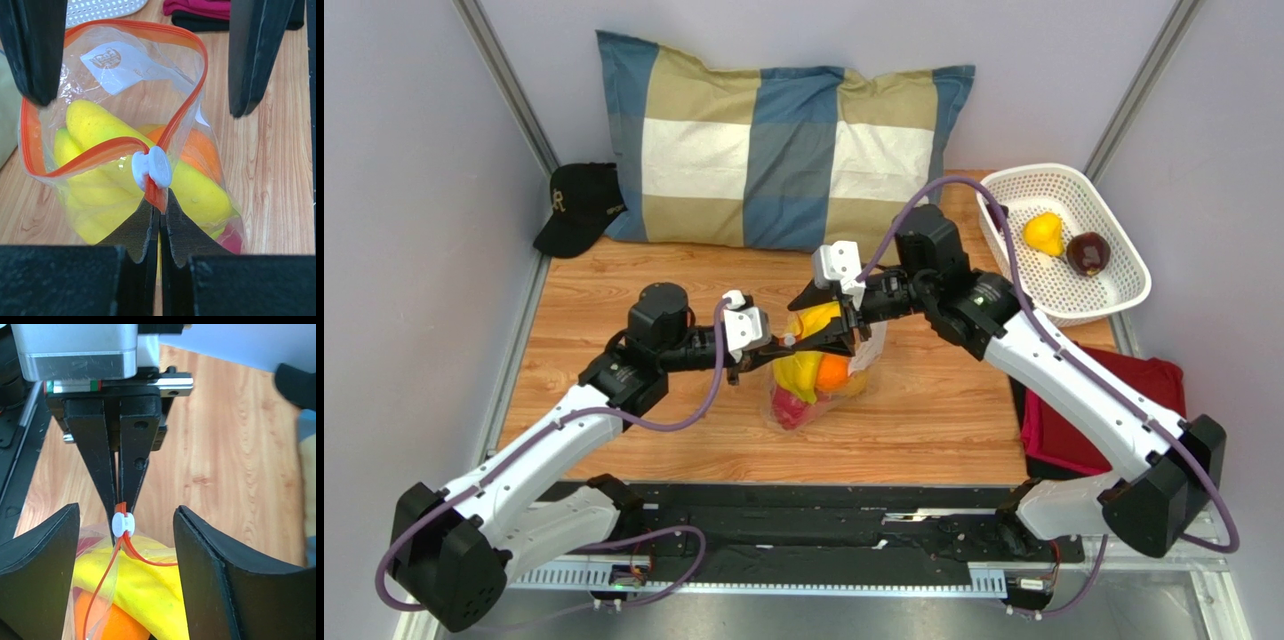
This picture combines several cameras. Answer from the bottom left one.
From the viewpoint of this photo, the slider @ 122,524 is 191 mm away.
